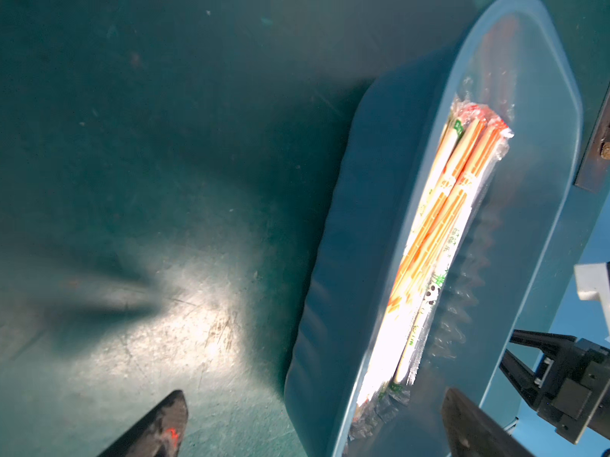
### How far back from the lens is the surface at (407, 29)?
14.6 centimeters

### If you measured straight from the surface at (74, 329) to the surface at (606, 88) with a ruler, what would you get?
57.3 centimeters

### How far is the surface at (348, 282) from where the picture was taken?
11.6 centimeters

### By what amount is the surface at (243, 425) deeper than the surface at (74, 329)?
5.6 centimeters

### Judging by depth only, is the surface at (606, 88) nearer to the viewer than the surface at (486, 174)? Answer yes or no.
no

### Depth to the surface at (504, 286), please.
19.0 centimeters

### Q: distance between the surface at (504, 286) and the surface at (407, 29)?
18.2 centimeters

